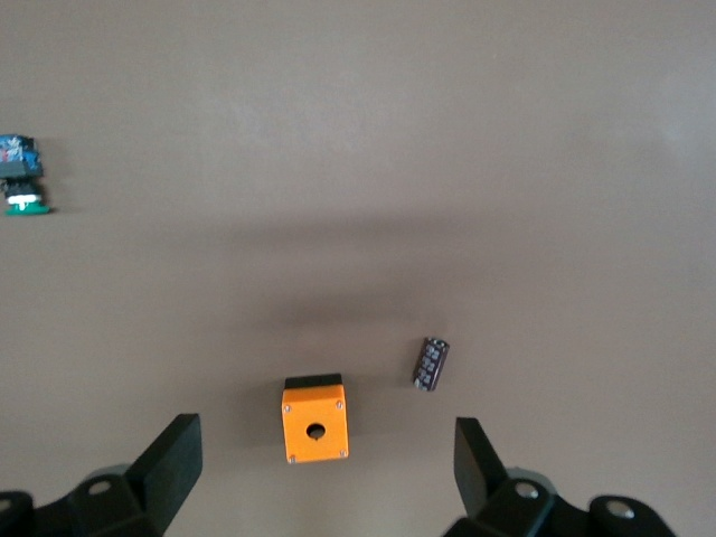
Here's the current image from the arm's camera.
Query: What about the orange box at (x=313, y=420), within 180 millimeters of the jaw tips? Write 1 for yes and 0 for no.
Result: 0
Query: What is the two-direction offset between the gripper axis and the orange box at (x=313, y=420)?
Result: left 40 millimeters / down 149 millimeters
